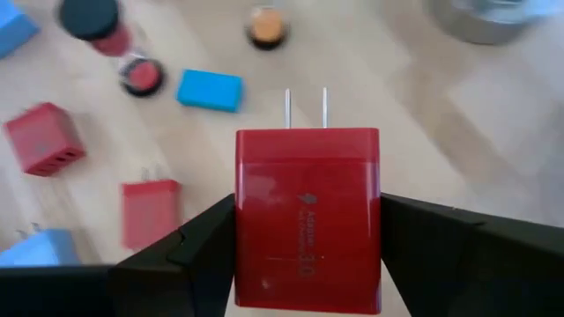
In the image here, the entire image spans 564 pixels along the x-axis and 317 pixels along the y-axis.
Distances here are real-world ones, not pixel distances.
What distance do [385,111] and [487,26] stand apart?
0.14 m

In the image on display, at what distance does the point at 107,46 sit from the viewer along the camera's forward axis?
0.23m

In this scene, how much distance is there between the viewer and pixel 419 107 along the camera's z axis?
0.30 meters

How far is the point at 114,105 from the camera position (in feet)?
0.99

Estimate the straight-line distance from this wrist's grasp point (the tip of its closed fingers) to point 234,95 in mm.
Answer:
203

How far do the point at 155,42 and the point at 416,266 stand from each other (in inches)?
13.57

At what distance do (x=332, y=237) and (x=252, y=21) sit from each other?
27.6 cm

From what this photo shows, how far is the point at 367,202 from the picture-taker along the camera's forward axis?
8.5 centimetres

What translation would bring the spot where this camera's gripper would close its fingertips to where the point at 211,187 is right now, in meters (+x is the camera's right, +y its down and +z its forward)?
(-0.078, 0.011, 0.170)

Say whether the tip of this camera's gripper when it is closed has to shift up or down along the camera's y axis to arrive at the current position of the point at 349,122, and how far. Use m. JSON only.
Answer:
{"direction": "up", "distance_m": 0.054}

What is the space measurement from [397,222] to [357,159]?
0.02 m

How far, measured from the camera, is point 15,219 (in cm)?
27.2

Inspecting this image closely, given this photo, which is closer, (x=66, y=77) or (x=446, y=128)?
(x=446, y=128)

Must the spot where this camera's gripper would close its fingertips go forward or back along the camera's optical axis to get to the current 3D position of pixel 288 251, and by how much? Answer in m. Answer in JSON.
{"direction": "back", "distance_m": 0.023}

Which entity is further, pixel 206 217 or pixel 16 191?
pixel 16 191

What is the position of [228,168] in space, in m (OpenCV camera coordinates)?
(-0.052, 0.011, 0.284)

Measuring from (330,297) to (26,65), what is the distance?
15.90 inches

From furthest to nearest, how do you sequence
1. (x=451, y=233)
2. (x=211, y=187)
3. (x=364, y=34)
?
(x=364, y=34) → (x=211, y=187) → (x=451, y=233)

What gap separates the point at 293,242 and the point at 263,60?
266 mm

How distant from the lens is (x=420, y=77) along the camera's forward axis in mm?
308

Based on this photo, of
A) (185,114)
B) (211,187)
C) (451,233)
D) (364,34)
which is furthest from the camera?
(364,34)

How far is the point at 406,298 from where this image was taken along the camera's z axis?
0.265 ft

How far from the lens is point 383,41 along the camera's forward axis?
12.62 inches

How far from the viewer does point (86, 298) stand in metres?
0.04

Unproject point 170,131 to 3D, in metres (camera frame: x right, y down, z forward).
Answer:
(-0.114, -0.027, 0.295)

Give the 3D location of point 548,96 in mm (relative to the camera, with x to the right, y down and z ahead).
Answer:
(283, -64, 300)

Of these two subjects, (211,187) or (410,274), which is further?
(211,187)
